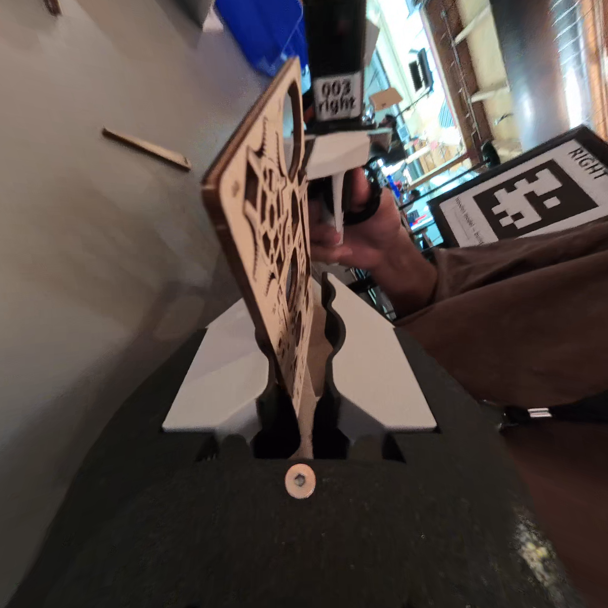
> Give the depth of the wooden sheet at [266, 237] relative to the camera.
7.1 centimetres
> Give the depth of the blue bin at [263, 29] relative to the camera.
37.7 centimetres
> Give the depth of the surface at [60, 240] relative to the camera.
9.6 centimetres
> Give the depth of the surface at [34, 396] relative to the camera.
7.5 centimetres
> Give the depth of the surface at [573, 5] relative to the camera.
227.8 centimetres
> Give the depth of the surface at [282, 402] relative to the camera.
11.7 centimetres
